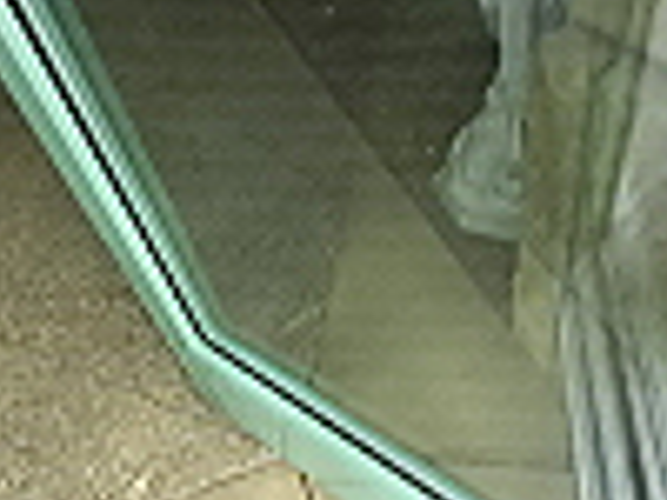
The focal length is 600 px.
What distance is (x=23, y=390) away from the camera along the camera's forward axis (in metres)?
1.25

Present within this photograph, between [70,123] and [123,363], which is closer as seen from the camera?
[70,123]

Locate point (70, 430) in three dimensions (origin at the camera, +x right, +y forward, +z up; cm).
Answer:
(-51.7, 116.8, -35.5)

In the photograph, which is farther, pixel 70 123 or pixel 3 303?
pixel 3 303

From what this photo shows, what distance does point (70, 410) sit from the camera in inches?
47.36

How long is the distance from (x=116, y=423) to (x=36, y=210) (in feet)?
2.55

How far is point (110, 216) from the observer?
84.1cm

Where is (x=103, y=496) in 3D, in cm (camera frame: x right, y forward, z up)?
(-42.0, 108.2, -45.1)

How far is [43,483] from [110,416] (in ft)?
0.53

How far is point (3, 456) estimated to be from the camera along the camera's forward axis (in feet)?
3.74

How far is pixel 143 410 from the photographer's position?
1179 mm

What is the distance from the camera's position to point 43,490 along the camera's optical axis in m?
1.09

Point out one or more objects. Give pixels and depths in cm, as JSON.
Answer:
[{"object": "door", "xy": [203, 343], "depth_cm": 99.6}]

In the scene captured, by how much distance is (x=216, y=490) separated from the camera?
3.491ft

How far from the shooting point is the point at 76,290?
1448 mm

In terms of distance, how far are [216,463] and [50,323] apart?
574 mm

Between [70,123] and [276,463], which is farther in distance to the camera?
[276,463]

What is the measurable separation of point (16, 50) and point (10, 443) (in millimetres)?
883
